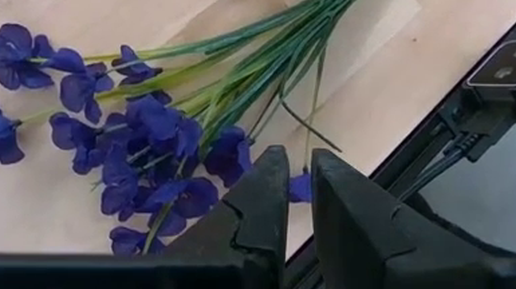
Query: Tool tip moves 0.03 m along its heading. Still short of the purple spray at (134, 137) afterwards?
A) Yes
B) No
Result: A) Yes
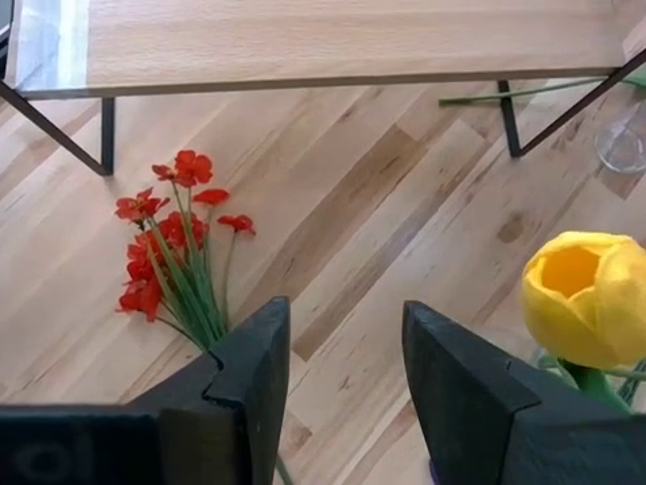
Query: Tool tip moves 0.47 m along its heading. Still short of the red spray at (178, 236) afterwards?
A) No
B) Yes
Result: A) No
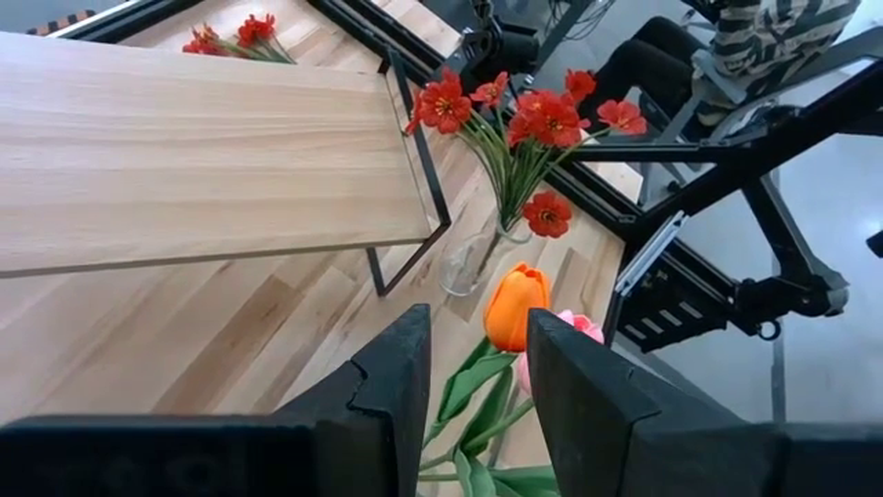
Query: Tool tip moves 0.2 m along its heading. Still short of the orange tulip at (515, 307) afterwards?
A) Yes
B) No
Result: B) No
